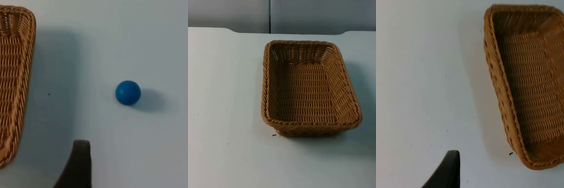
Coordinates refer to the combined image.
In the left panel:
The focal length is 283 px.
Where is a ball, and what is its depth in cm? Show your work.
Position in the image: (128, 92)
Opposite edges: (115, 93), (141, 93)
Size in pixels = 141 - 115 = 26 px
Physical size ~ 4.4 cm
Depth = focal length * physical size / size in pixels = 283 * 4.4 / 26 = 47.9 cm
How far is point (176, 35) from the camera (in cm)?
56.4
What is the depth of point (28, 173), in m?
0.471
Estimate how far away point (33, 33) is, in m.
0.520
